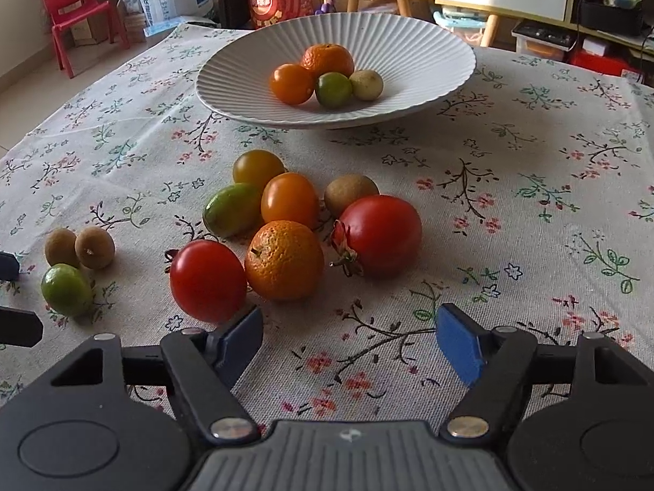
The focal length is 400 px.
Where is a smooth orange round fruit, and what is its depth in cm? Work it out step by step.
Position in the image: (285, 261)
Edge pixels: (284, 220), (284, 300)
Span in pixels = 300 - 220 = 80 px
Actual span ≈ 3.4 cm
Distance = focal length × actual span / span in pixels = 400 × 3.4 / 80 = 17.0 cm
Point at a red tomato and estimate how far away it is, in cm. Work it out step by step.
Position in the image: (377, 232)
Edge pixels: (334, 228), (420, 243)
Span in pixels = √((420 - 334)² + (243 - 228)²) = 87 px
Actual span ≈ 3.9 cm
Distance = focal length × actual span / span in pixels = 400 × 3.9 / 87 = 17.9 cm
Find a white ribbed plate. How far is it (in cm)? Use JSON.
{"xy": [419, 59], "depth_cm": 30.3}
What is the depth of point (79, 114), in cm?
35.9
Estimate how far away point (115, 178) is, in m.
0.264
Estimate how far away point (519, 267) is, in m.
0.183
